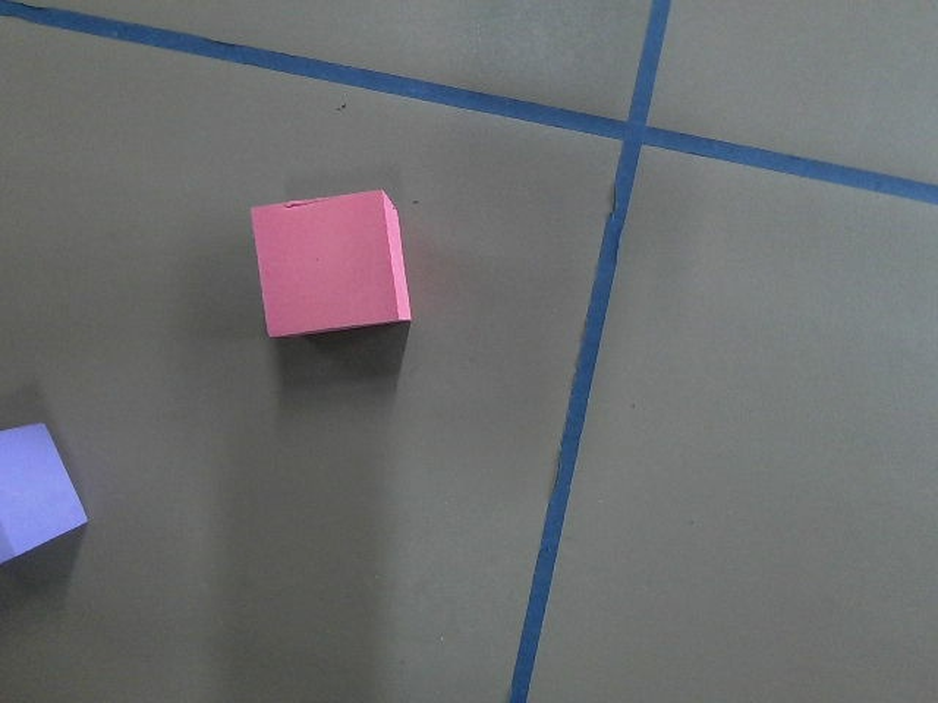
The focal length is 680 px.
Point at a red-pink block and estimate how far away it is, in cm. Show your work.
Pixel: (330, 255)
Endpoints: (322, 198), (339, 329)
Size in the image = sqrt((339 - 322)^2 + (329 - 198)^2) = 132 px
Physical size: about 6.0 cm
Distance from the camera = focal length * physical size / size in the image = 680 * 6.0 / 132 = 30.9 cm
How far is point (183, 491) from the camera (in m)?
0.373
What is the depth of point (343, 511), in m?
0.373
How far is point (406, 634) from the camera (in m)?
0.375
